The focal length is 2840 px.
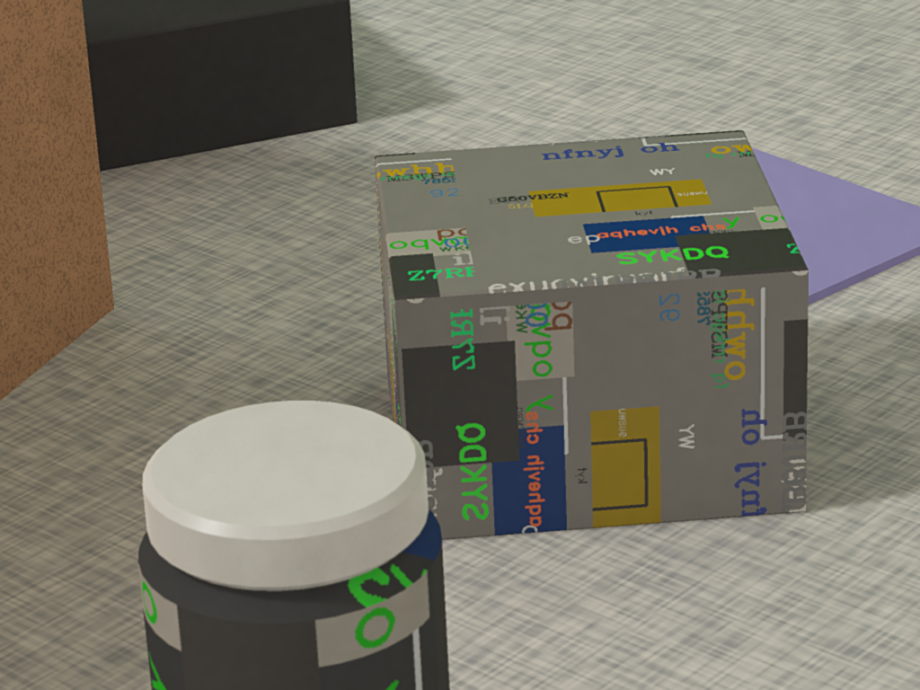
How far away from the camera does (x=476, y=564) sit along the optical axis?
30.01 inches

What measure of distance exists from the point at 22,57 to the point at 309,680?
0.324 meters

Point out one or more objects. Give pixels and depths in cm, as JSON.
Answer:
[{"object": "box", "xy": [595, 332], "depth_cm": 75.1}]

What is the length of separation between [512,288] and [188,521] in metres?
0.189

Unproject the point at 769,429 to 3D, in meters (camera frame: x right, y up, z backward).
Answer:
(0.084, -0.023, -0.768)

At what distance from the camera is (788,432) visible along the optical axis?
30.25 inches

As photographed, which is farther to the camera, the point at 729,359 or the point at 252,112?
the point at 252,112

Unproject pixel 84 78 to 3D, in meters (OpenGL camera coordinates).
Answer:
(-0.117, 0.083, -0.882)

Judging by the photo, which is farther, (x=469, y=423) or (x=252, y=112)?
(x=252, y=112)

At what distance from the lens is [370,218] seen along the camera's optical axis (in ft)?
3.205

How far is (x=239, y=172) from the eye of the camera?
1.020m

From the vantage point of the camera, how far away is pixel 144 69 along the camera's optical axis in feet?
3.334

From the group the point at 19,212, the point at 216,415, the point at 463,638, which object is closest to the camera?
the point at 216,415

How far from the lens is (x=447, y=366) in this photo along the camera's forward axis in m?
0.751

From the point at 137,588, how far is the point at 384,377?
13.6 cm

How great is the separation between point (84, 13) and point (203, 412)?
0.240 m

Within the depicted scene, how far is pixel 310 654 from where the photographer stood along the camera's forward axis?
578mm

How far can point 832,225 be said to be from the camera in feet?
3.109
